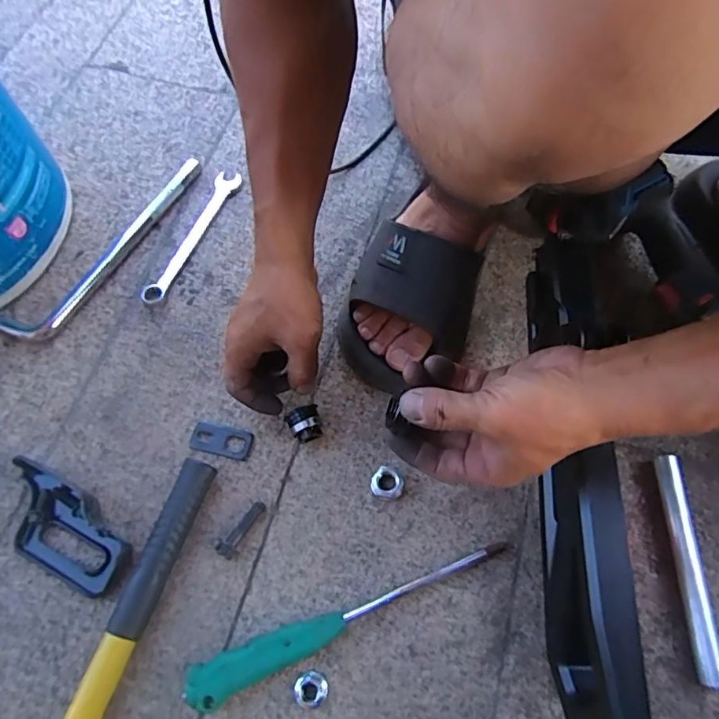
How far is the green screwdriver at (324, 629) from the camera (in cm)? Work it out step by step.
Edges: (185, 702), (505, 542)
Actual span across the view ≈ 26.8 cm
Span in pixels = √((505 - 185)² + (702 - 542)²) = 358 px
Focal length ≈ 520 px
Depth = focal length × actual span / span in pixels = 520 × 26.8 / 358 = 38.9 cm
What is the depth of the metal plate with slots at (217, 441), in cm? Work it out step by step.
Edges: (192, 433), (252, 448)
Actual span across the view ≈ 5.4 cm
Span in pixels = √((252 - 192)² + (448 - 433)²) = 62 px
Depth = focal length × actual span / span in pixels = 520 × 5.4 / 62 = 45.3 cm
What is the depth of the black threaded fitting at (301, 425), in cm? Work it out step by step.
Edges: (299, 406), (308, 442)
Actual span across the view ≈ 3.1 cm
Span in pixels = √((308 - 299)² + (442 - 406)²) = 37 px
Depth = focal length × actual span / span in pixels = 520 × 3.1 / 37 = 43.6 cm
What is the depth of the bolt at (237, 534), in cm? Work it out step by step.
Edges: (266, 505), (219, 555)
Actual span across the view ≈ 5.4 cm
Span in pixels = √((266 - 219)² + (555 - 505)²) = 69 px
Depth = focal length × actual span / span in pixels = 520 × 5.4 / 69 = 40.7 cm
